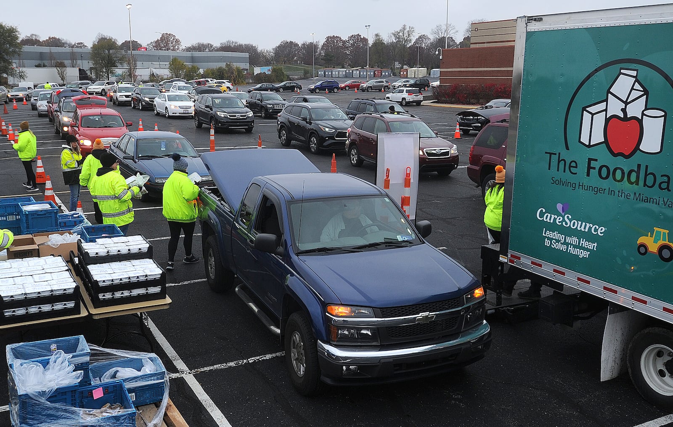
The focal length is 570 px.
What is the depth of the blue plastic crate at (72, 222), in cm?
882.8
